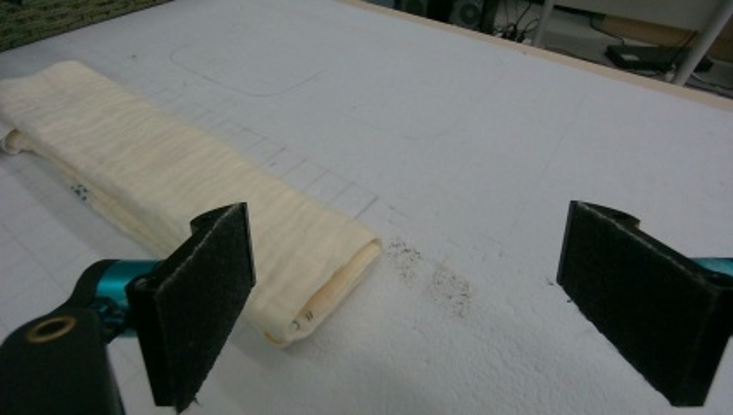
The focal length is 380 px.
**distance camera the surface at <42, 263>
Report lengths in millimetres. Return JSON.**
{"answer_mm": 188}

**How far is the surface at <118, 56> from where the picture was taken (millimetres)? Return JSON.**
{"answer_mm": 353}

**is the surface at <692, 35> more distant from the lens than the surface at <604, 341>
Return JSON.**
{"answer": true}

**Need depth of the surface at <434, 204> from the camera. Report lengths in millimetres. Return JSON.**
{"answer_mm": 224}

**I'd like the distance from the camera to the surface at <597, 37>. Report lengths in millimetres. Return JSON.**
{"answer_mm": 2051}

**how far apart the surface at <118, 56> and the surface at <692, 35>
Report lengths in millimetres. Return JSON.**
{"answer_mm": 2333}

